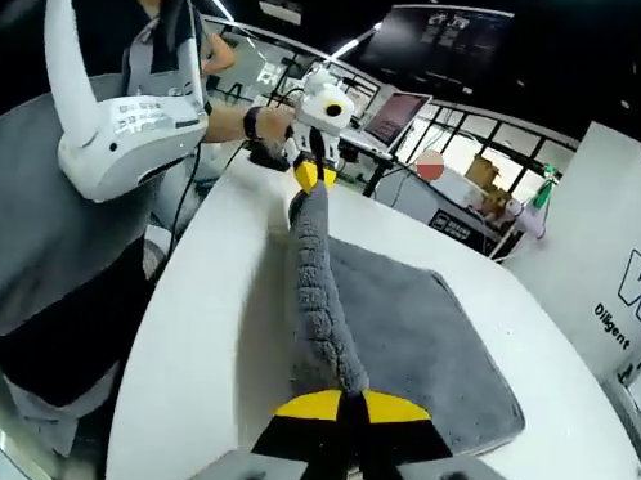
Which one's nearer, the point at x=196, y=435 or the point at x=444, y=232? Answer in a sentence.

Out of the point at x=196, y=435 and the point at x=444, y=232, closest to the camera is the point at x=196, y=435.

depth of the point at x=306, y=70 relative to the point at x=166, y=382, how much more
Answer in a sentence.

The offset in depth of the point at x=306, y=70 relative to the point at x=166, y=382 is 103.0 in.

What's the distance from my viewpoint to the point at x=169, y=277? Answer in a sentence.

From the lens, the point at x=169, y=277 is about 8.6 in away.

Is distance camera to the point at x=554, y=130 smaller than 50 in?

no

Tell me the distance from the camera to the point at x=215, y=380. Answer in a sentence.

Along the camera's viewing axis, the point at x=215, y=380 is 6.4 in out.

